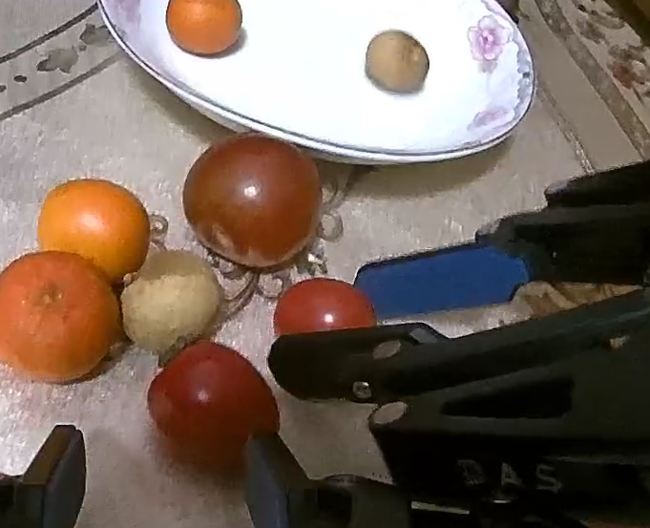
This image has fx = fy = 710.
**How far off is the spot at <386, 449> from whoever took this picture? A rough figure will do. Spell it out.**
one hundred thirty millimetres

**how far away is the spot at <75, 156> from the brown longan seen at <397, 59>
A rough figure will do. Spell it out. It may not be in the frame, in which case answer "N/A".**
one hundred thirty-three millimetres

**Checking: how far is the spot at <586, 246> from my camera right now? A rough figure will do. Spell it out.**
one hundred eighty-one millimetres

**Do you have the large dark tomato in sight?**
yes

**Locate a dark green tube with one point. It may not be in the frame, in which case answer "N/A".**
N/A

